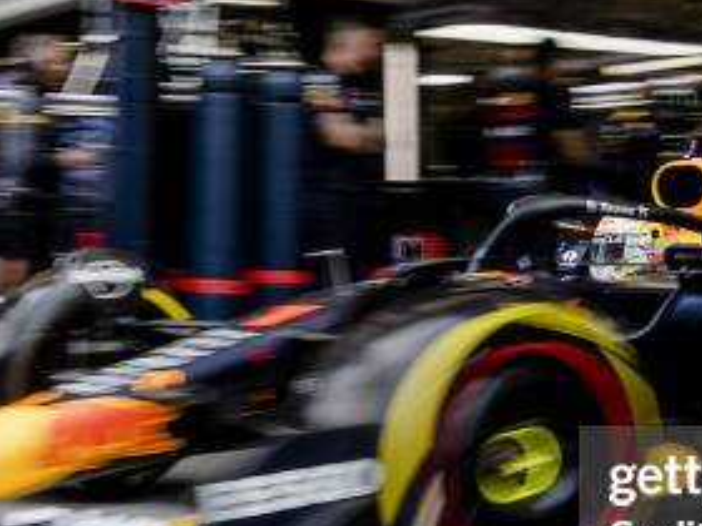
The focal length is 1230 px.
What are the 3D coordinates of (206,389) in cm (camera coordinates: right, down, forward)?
(-39, 34, 333)

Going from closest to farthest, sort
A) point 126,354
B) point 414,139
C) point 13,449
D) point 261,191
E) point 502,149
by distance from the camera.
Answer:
point 13,449, point 126,354, point 261,191, point 502,149, point 414,139

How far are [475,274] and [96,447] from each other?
4.51ft

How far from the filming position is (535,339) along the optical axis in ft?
10.5

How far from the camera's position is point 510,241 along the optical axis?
13.7ft

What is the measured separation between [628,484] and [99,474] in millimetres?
1429

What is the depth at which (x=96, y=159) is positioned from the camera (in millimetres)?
6990

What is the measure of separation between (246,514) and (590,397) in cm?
117

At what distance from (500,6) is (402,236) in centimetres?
398

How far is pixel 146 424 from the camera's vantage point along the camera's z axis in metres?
3.29

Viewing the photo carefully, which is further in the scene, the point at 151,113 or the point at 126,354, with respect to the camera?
the point at 151,113

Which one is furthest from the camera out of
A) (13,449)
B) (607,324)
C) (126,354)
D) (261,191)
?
(261,191)

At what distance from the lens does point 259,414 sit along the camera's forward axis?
3469 mm

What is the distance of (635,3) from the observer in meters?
10.5

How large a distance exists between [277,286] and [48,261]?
145cm

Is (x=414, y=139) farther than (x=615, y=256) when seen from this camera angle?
Yes

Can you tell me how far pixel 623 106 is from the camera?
30.5 ft

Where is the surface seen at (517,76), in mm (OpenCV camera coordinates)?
(1139, -1272, 8373)

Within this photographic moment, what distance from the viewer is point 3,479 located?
304 centimetres

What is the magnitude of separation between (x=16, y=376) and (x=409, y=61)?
8458 millimetres

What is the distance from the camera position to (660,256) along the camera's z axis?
4309 millimetres

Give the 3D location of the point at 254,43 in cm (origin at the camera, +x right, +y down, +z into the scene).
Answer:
(-59, -136, 778)

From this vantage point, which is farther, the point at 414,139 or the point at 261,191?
the point at 414,139
